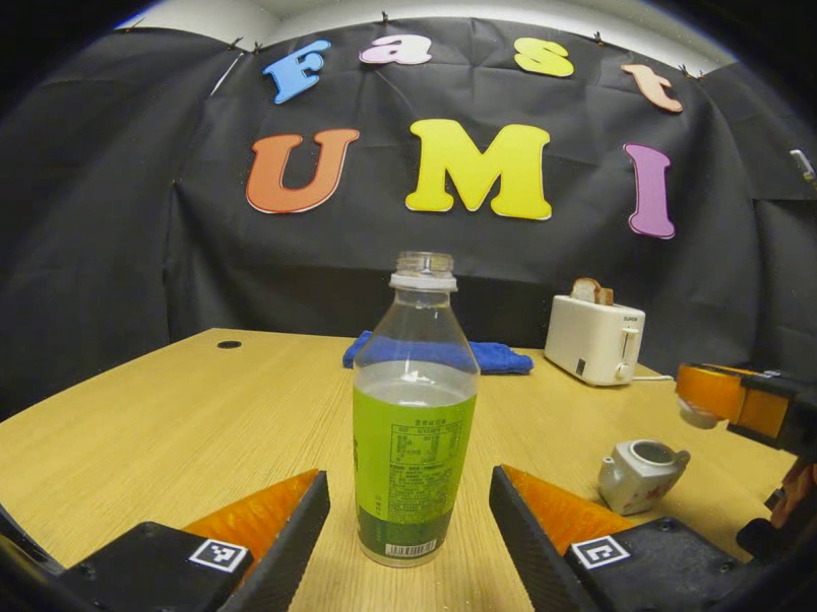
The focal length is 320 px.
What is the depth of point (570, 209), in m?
0.617
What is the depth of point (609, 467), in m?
0.213
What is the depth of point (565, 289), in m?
0.656
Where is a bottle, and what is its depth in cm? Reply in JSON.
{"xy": [413, 364], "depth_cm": 13.0}
